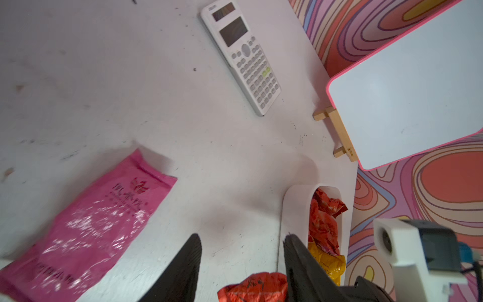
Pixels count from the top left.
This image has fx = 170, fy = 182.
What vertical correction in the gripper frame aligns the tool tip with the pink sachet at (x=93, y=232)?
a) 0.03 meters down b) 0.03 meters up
a
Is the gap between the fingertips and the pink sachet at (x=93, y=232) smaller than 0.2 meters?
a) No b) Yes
b
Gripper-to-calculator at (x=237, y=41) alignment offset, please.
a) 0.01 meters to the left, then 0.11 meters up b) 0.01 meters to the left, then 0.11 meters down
a
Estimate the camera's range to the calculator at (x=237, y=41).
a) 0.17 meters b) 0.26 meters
b
